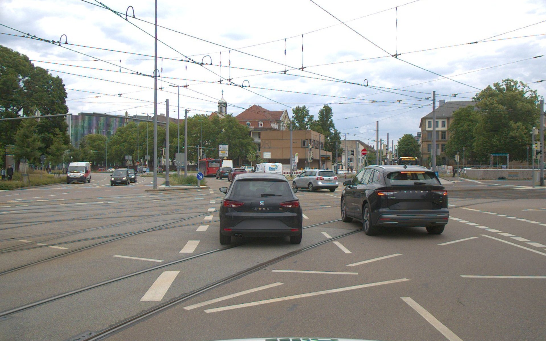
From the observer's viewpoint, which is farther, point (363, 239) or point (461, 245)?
point (363, 239)

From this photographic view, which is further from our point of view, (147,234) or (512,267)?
(147,234)

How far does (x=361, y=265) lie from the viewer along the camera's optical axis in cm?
739

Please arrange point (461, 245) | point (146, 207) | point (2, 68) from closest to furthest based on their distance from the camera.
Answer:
point (461, 245) → point (146, 207) → point (2, 68)

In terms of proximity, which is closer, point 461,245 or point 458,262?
point 458,262

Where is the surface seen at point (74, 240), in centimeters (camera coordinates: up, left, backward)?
(-150, 437, -990)

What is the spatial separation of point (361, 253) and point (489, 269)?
221 centimetres

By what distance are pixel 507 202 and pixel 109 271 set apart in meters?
19.4

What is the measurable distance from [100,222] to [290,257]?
7.48 meters

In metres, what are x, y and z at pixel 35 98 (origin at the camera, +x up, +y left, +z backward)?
(10.16, 37.30, -70.66)

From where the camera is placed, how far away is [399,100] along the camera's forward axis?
1105 inches

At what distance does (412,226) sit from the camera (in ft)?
33.3

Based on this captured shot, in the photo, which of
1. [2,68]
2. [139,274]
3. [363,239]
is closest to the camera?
[139,274]

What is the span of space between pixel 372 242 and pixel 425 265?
7.60ft

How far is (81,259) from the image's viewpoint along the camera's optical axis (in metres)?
7.85

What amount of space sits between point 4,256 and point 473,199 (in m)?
21.0

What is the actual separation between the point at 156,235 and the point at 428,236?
20.5 feet

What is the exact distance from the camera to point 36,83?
77840 mm

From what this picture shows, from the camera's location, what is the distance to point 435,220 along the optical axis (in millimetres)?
9816

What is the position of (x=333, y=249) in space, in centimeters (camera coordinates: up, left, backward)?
(-150, -107, -878)

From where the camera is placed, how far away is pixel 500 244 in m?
9.23

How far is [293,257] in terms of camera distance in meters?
8.05

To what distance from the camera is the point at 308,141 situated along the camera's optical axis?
259 feet
